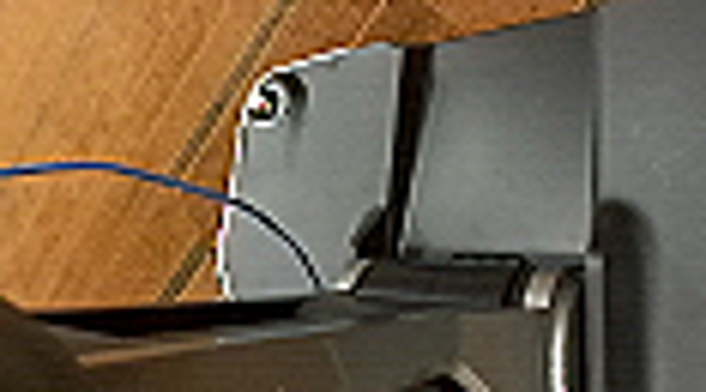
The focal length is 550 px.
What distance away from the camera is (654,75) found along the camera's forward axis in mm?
414

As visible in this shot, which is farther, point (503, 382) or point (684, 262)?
point (684, 262)

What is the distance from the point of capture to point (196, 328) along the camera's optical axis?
238 mm

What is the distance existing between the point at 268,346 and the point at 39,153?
5.363 feet

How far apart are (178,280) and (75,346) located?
3.408ft

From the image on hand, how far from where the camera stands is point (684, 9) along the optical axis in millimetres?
411

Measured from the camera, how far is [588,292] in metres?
0.368

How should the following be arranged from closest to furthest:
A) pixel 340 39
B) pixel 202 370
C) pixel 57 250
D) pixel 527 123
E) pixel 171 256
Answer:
1. pixel 202 370
2. pixel 527 123
3. pixel 340 39
4. pixel 171 256
5. pixel 57 250

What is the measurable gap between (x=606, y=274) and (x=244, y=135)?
0.451 meters

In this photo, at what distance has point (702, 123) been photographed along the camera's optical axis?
39.0 cm

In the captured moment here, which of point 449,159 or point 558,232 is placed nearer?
point 558,232

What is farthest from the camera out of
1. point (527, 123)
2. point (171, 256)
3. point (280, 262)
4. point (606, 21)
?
point (171, 256)

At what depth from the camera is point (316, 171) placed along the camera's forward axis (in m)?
0.595

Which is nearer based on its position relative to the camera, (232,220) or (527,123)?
(527,123)

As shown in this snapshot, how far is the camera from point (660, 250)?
1.261 ft

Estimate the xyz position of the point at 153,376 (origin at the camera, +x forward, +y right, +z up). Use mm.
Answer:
(146, -52, -48)

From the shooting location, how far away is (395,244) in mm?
537

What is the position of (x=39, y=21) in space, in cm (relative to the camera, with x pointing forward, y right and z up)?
(162.8, -92.8, 52.0)

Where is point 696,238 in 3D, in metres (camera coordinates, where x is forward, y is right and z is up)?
(0.377, 0.242, -0.030)

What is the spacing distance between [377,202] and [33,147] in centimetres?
143.0

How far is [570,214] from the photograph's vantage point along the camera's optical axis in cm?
45.4

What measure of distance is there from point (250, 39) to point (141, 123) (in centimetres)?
37.6

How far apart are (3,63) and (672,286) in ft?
6.399
